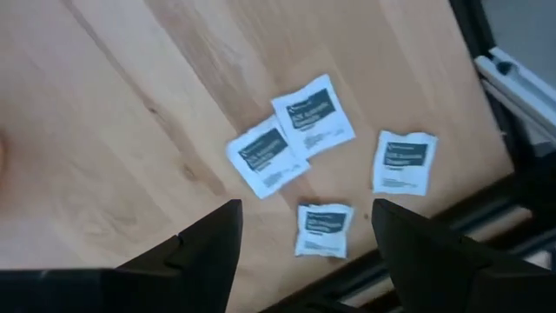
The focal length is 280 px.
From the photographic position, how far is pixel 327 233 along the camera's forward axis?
0.247 metres

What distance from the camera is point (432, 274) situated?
0.070 metres

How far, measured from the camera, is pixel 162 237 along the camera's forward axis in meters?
0.245

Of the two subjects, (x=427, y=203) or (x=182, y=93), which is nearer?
(x=182, y=93)

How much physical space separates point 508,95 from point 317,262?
0.201 metres

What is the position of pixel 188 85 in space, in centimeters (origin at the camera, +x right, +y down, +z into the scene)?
(-6.8, -5.4, 20.5)

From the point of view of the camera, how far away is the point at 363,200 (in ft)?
0.795

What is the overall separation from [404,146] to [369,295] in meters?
0.149

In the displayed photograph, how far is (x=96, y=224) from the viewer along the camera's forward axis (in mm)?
238

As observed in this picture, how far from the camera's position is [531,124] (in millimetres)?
194

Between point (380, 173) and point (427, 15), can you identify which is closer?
point (427, 15)

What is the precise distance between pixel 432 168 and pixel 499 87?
75 millimetres

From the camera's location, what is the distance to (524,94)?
0.623 feet

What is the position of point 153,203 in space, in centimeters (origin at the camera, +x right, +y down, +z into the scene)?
(-10.6, 3.7, 23.4)

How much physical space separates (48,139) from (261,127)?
0.537ft

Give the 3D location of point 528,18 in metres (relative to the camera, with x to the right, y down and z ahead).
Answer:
(0.179, -0.101, 0.201)

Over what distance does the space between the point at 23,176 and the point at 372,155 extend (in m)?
0.280

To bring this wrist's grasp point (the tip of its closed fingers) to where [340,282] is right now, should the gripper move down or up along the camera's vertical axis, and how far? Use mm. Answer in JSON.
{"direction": "down", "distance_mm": 95}

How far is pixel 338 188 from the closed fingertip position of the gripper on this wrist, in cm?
13.4

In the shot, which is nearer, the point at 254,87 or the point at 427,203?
the point at 254,87

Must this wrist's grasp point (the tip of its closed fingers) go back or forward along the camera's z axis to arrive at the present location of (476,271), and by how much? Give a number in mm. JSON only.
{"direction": "back", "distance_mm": 53}

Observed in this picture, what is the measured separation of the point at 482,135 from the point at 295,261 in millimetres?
192

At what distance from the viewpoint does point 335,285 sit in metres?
0.260

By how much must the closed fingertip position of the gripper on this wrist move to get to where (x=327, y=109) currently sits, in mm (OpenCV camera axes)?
(26, -57, 105)

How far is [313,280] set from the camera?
267 millimetres
